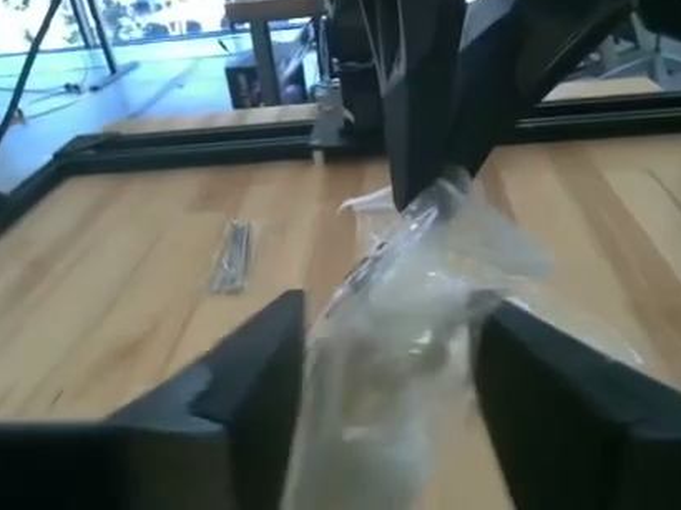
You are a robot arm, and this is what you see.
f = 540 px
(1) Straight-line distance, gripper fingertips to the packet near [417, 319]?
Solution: My estimate: 0.9 cm.
